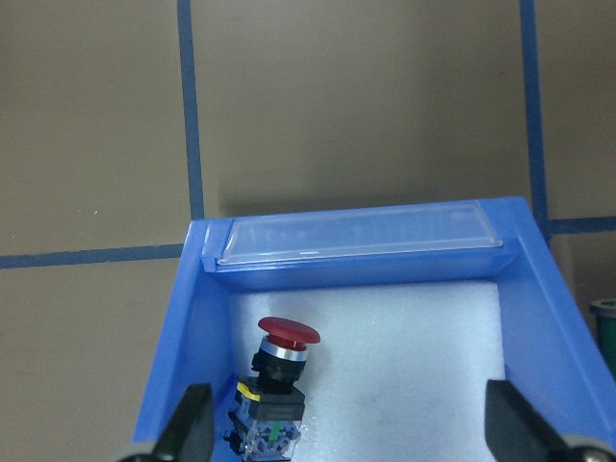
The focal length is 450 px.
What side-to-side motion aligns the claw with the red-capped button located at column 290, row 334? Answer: Left 2.4cm.
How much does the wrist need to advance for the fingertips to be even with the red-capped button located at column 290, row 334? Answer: About 9.6cm.
